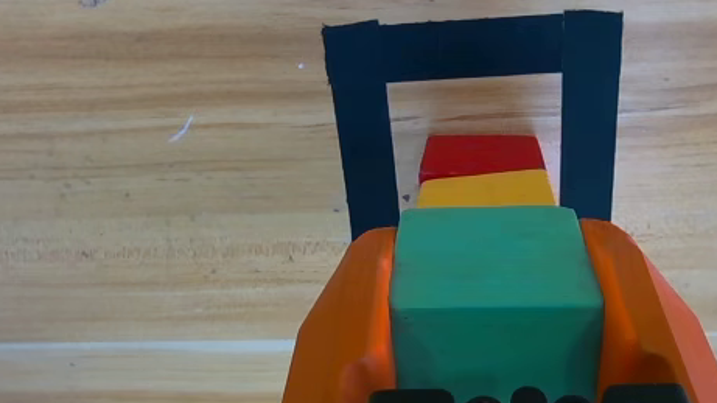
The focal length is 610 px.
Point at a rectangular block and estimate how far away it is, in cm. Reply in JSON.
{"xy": [493, 294], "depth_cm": 11.6}
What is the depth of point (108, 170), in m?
0.238
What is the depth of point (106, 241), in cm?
25.1
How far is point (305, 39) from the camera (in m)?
0.213
